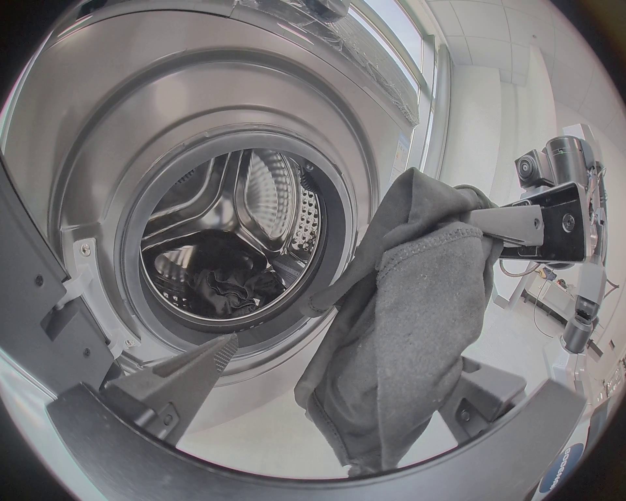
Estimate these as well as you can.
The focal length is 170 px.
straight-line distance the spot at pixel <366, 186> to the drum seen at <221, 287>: 351mm
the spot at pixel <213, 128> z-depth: 107mm
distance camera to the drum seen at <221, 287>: 337mm
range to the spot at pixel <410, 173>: 77mm
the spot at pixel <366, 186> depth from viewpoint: 266mm
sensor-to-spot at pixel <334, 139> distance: 189mm
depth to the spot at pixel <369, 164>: 245mm
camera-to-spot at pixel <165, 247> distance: 344mm
